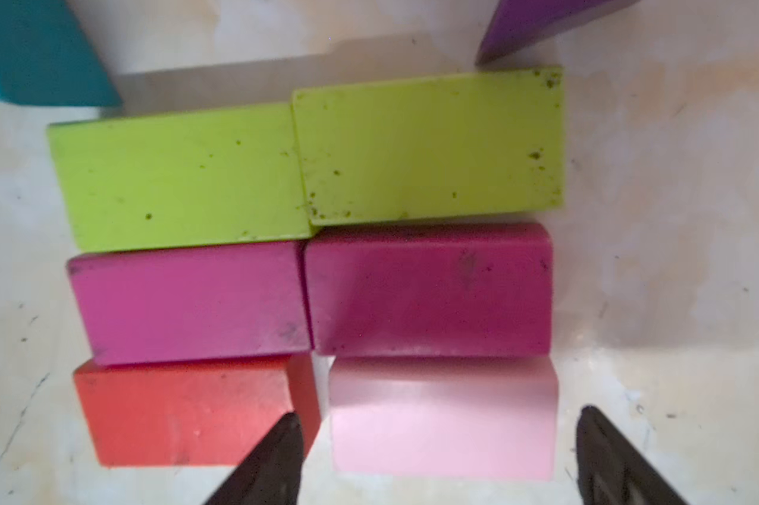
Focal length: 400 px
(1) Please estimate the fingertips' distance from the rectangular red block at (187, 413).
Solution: 6.9 cm
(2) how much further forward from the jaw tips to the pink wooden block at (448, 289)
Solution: 1.7 cm
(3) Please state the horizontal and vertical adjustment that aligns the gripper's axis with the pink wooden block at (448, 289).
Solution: right by 0.3 cm, then up by 2.9 cm
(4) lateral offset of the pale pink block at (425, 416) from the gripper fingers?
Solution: left by 0.3 cm
